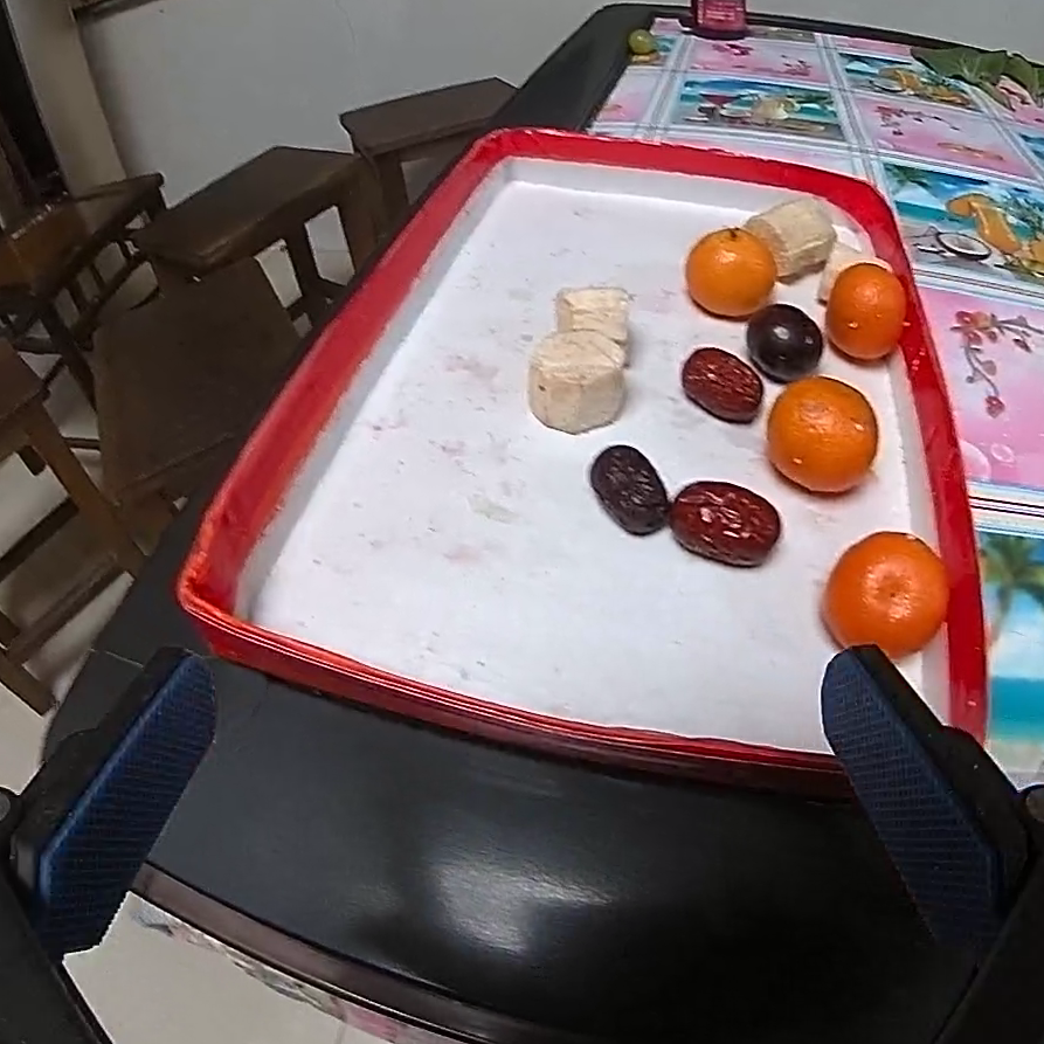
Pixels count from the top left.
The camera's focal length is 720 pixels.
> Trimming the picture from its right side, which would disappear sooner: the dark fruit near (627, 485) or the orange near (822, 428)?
The orange.
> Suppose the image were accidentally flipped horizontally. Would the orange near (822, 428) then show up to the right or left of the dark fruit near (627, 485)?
Left.
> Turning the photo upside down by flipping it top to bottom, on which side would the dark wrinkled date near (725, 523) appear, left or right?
Right.
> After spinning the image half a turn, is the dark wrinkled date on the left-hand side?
Yes.
